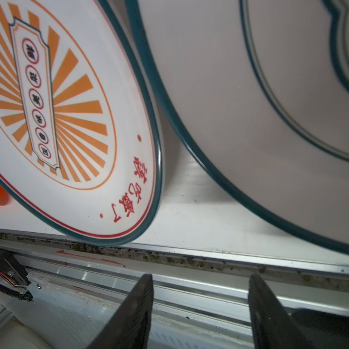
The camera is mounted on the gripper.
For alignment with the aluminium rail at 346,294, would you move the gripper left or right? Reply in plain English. For alignment with the aluminium rail at 346,294, the direction of travel is right.
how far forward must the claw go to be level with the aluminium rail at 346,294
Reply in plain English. In the gripper's forward direction, the gap from the tips to the aluminium rail at 346,294 measures 12 mm.
